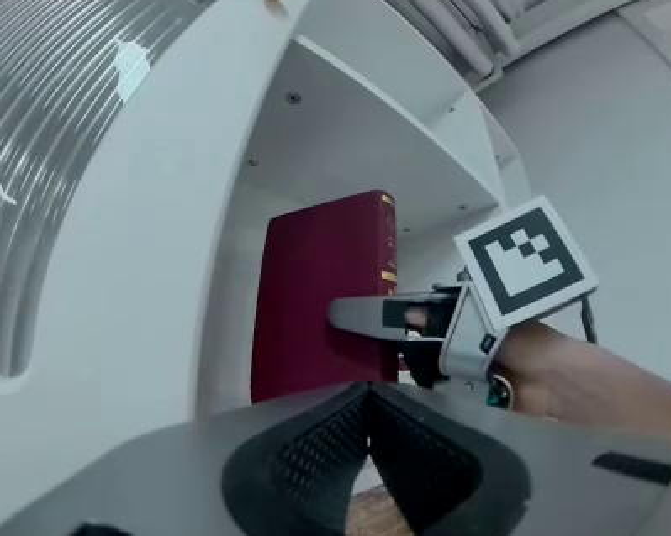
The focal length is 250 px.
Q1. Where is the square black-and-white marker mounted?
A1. The marker is on the gripper device at the right, next to a person's arm.

Q2. is the point at (x=360, y=249) more distant from the lens than the point at (x=532, y=69)
Write 1 for yes and 0 for no.
A2. 0

Q3. Compared with the book at (x=320, y=284), is the point at (x=404, y=252) closer to the camera? Write 1 for yes and 0 for no.
A3. 0

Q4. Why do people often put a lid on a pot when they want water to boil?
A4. A lid keeps heat and steam in, so the water boils sooner.

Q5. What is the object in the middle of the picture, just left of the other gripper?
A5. a dark red hardcover book

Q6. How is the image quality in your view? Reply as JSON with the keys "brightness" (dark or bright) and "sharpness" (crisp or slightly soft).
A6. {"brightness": "bright", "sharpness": "slightly soft"}

